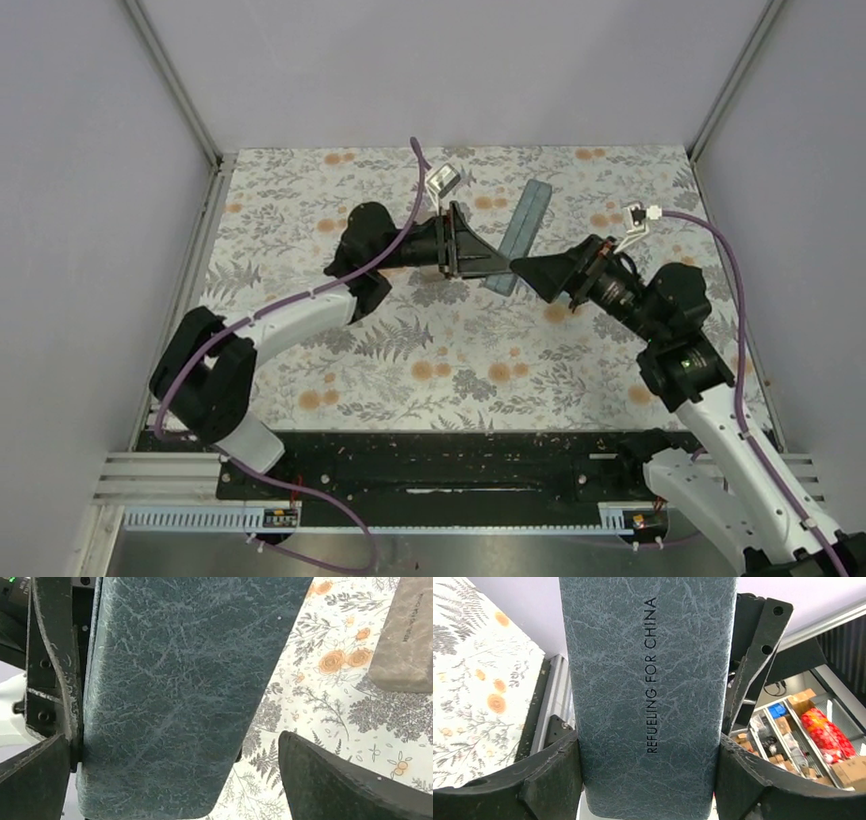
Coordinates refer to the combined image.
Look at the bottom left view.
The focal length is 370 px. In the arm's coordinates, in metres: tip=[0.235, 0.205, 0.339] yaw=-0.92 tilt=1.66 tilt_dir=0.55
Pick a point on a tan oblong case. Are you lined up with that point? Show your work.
Tan oblong case: pixel (422, 626)
Spot straight below the gripper: (172, 742)
Offset right in the image ≈ 0.112 m
Offset up in the image ≈ 0.258 m
Image right, in the arm's axes = (cos(yaw), sin(yaw)) = (cos(-0.92), sin(-0.92)) = (0.606, -0.796)
Image up, in the arm's axes = (-sin(yaw), cos(yaw)) = (0.796, 0.606)
Move = offset right × image right + offset up × image up = 0.112 × (0.606, -0.796) + 0.258 × (0.796, 0.606) = (0.273, 0.067) m
Goal = tip + move = (0.235, 0.205) + (0.273, 0.067) = (0.508, 0.272) m
Distance to move = √(0.273² + 0.067²) = 0.281 m
Lined up (within 0.02 m)? 0.281 ≥ 0.02, so no
